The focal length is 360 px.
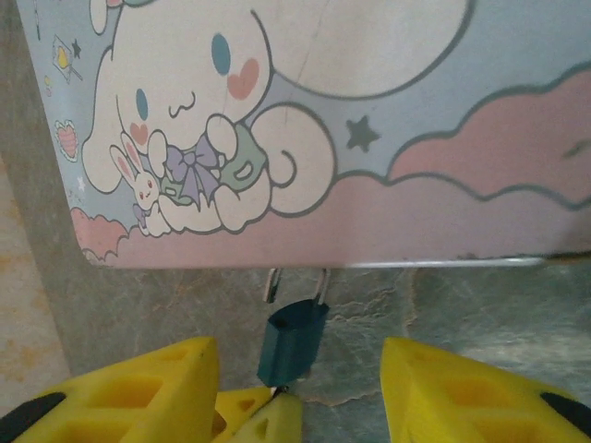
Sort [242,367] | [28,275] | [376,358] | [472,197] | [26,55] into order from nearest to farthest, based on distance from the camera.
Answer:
[472,197], [376,358], [242,367], [26,55], [28,275]

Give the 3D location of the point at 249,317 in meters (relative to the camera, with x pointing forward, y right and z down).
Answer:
(0.204, -0.028, 0.056)

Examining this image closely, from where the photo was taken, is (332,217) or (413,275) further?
(413,275)

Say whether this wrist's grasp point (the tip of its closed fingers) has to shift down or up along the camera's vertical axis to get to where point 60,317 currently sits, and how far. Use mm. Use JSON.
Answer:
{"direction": "down", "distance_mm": 88}

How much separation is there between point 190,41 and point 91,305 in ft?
1.191

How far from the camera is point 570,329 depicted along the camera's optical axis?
0.355 feet

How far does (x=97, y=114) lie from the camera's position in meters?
0.110

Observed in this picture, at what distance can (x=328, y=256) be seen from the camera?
0.248ft

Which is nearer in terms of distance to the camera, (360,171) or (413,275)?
(360,171)

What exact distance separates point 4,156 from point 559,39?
596mm

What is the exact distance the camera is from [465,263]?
6.2 cm

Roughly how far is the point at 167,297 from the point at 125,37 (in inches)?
8.03

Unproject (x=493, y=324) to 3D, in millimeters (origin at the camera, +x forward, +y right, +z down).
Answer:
(122, 66, 36)

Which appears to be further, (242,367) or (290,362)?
(242,367)

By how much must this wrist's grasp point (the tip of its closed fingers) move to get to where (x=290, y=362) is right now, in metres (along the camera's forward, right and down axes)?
(0.026, -0.003, 0.012)

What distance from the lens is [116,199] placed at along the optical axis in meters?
0.116

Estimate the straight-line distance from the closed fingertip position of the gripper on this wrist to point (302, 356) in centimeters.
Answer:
3.0

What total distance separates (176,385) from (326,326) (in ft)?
0.361

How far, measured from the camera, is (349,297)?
158 millimetres

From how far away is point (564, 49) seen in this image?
0.158ft

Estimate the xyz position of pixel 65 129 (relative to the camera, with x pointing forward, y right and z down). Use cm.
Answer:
(12.5, -8.2, -3.1)

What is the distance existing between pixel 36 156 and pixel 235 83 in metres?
0.414

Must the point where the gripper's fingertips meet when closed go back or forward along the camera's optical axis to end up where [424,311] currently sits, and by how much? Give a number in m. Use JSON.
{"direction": "forward", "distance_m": 0.044}

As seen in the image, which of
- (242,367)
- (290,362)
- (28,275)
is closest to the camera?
(290,362)

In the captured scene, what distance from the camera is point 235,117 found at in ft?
0.257

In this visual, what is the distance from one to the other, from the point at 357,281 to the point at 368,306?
0.011 meters

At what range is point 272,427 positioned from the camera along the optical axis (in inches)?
4.77
